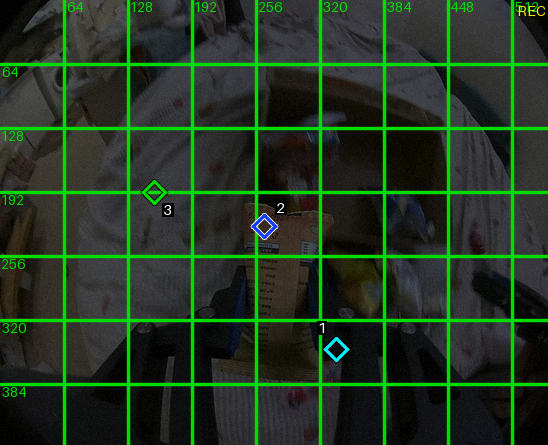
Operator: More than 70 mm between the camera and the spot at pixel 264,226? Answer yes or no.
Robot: yes
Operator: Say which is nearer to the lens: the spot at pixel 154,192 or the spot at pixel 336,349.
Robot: the spot at pixel 336,349
